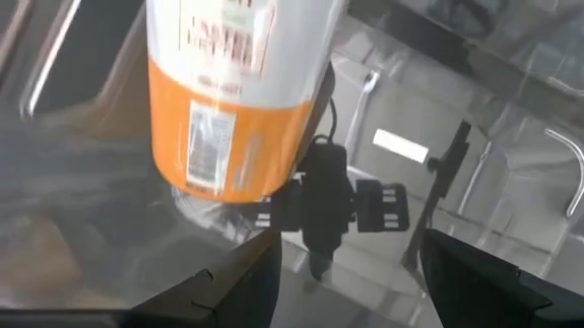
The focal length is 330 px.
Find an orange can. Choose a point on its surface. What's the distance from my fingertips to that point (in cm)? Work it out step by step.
Where the fingertips would meet: at (358, 244), depth ≈ 11.0 cm
Orange can: at (240, 50), depth ≈ 9.7 cm
Ahead = object depth − fingertip depth = 9.7 − 11.0 = -1.3 cm
Right of the fingertips ≈ -3.6 cm
Down from the fingertips ≈ -5.9 cm
Straight-line distance = √(ahead² + right² + down²) = √((-1.3)² + (-3.6)² + (-5.9)²) = 7.0 cm
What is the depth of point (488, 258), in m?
0.081
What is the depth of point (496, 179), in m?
0.202
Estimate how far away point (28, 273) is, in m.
0.208
